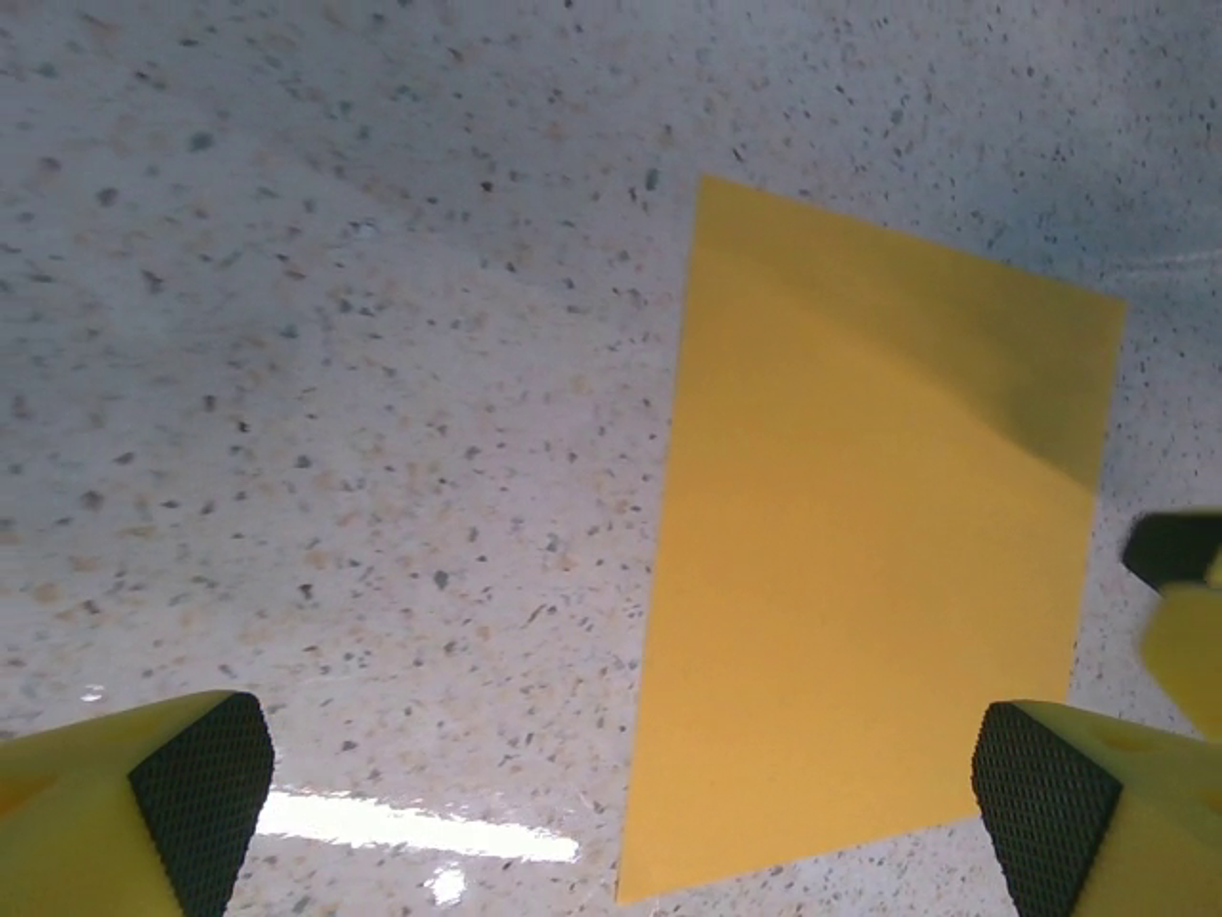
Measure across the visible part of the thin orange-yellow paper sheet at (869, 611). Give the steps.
Real size ~ 18.9 cm
Opposite edges: (842, 847), (912, 240)
Size in pixels = sqrt((912 - 842)**2 + (847 - 240)**2) = 611 px
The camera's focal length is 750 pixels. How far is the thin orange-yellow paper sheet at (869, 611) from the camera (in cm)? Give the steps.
Depth = focal length * real size / size in pixels = 750 * 18.9 / 611 = 23.2 cm
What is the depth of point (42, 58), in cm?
12.3
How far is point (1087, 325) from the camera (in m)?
0.264
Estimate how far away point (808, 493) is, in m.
0.211
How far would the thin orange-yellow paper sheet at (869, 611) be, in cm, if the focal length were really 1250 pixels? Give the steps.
Depth = focal length * real size / size in pixels = 1250 * 18.9 / 611 = 38.7 cm
